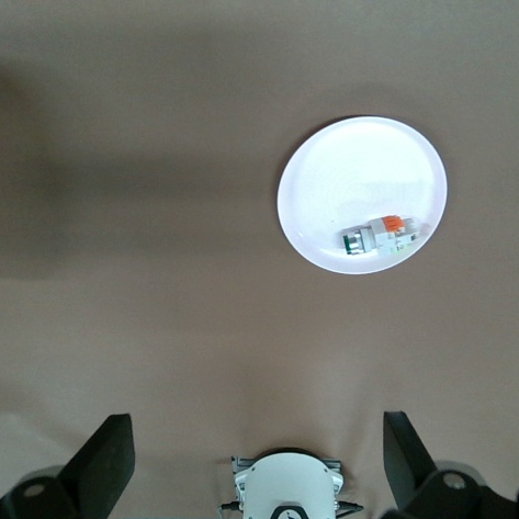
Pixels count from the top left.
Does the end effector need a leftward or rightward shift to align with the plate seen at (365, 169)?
right
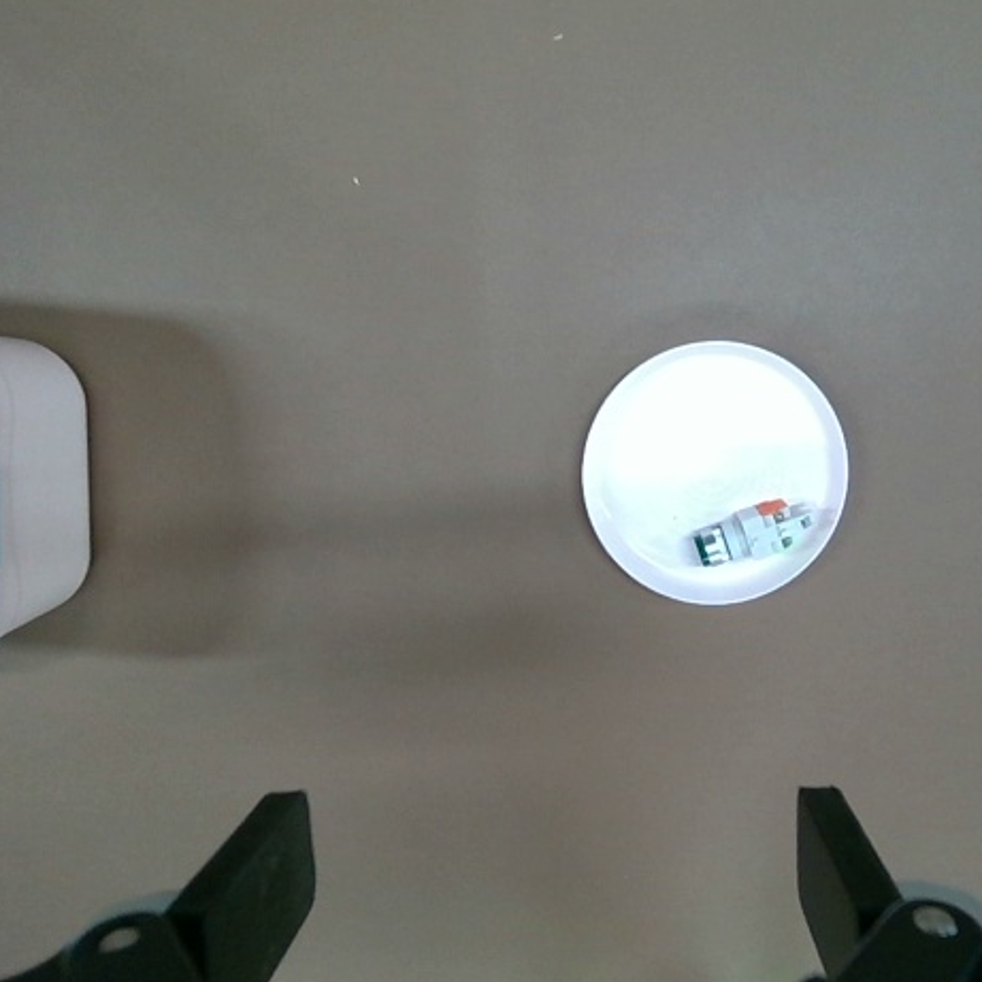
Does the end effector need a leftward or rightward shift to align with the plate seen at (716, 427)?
right
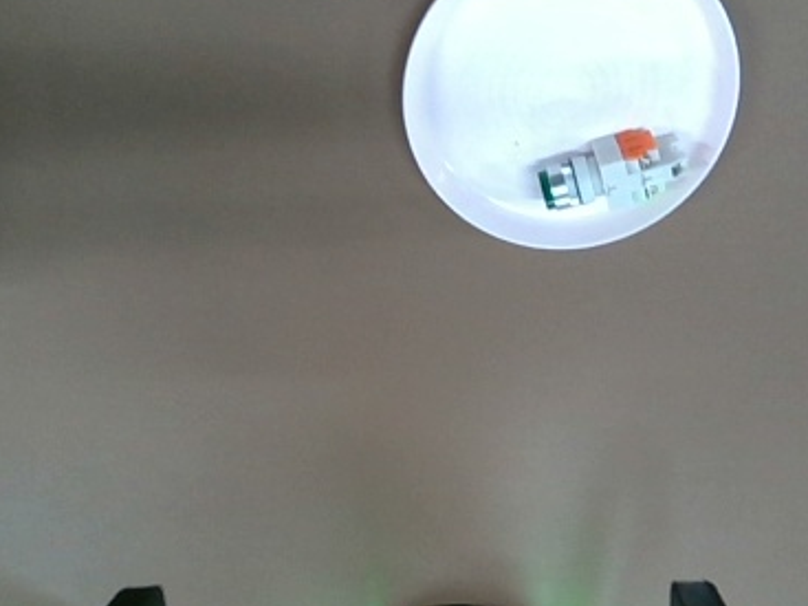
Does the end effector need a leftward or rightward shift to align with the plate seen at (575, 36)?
right
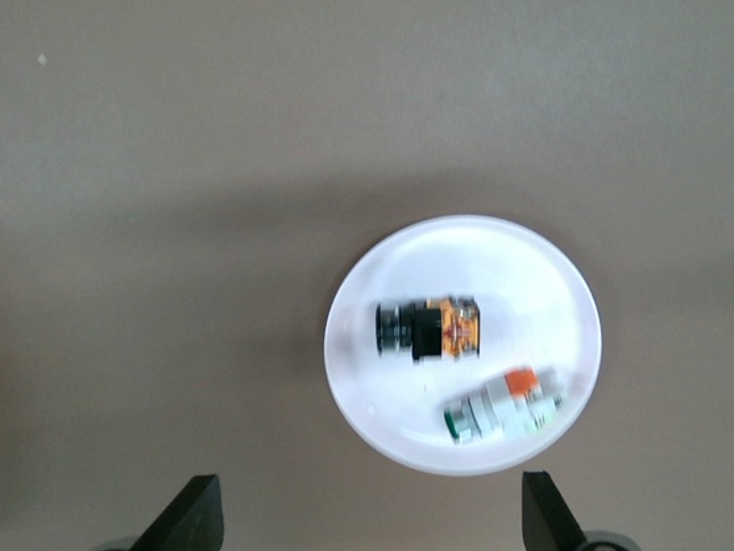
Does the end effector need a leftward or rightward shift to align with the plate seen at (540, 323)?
right
